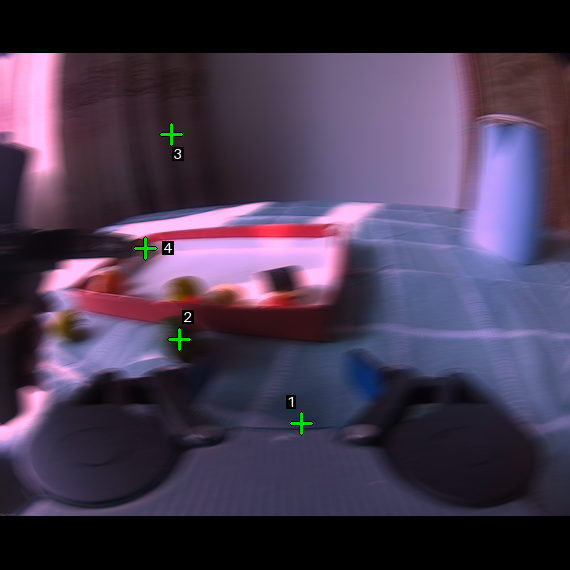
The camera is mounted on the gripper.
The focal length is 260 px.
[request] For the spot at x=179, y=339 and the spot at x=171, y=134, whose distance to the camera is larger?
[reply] the spot at x=171, y=134
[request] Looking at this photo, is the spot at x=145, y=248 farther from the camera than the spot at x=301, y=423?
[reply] yes
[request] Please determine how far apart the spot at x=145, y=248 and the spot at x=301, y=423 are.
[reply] about 0.390 m
